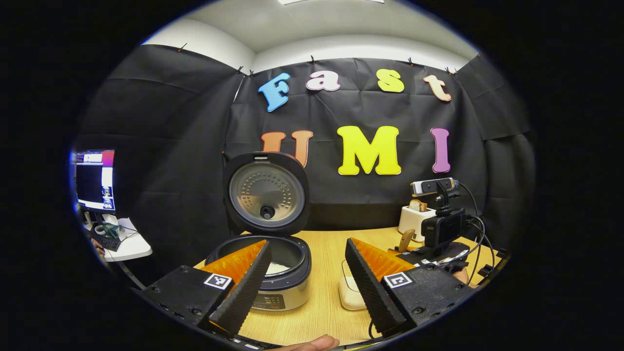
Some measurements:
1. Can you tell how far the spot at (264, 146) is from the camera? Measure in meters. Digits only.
0.870
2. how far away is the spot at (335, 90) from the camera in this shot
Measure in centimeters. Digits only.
79.5
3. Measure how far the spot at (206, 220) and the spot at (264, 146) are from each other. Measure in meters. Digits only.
0.636
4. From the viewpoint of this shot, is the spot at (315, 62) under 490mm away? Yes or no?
No.
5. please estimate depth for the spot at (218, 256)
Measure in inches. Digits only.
9.0
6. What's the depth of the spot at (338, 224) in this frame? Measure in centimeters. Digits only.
80.8
